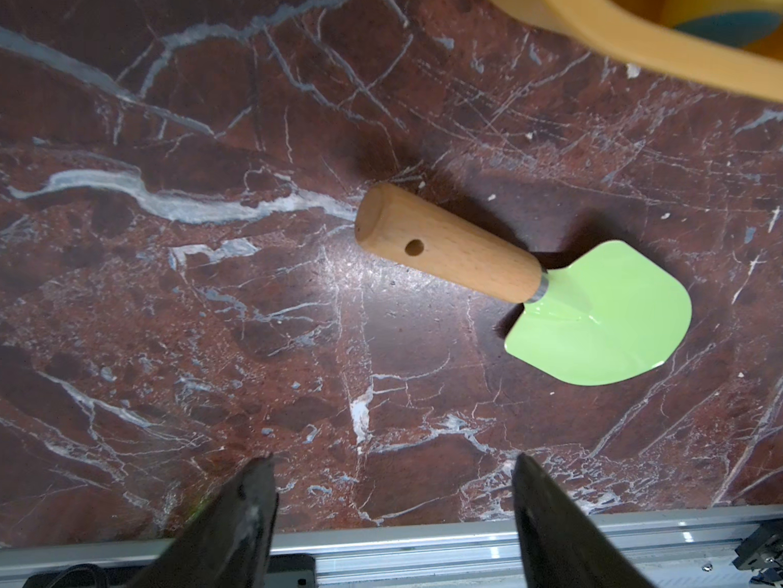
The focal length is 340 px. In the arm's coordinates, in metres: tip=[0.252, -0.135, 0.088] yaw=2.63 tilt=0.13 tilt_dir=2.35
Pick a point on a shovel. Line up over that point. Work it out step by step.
Shovel: at (602, 325)
Going straight down, the gripper lands at: (371, 307)
Offset right in the picture ≈ 0.118 m
Offset up in the picture ≈ -0.015 m
Picture right, in the arm's axes = (cos(yaw), sin(yaw)) = (cos(2.63), sin(2.63)) = (-0.872, 0.490)
Picture up, in the arm's axes = (-sin(yaw), cos(yaw)) = (-0.490, -0.872)
Move = offset right * picture right + offset up * picture up = 0.118 * (-0.872, 0.490) + (-0.015) * (-0.490, -0.872) = (-0.096, 0.071) m
Target = tip + move = (0.252, -0.135) + (-0.096, 0.071) = (0.156, -0.064) m
Length of the move = sqrt((-0.096)^2 + 0.071^2) = 0.119 m
Lined up before the move (within 0.02 m)? 0.119 >= 0.02, so no
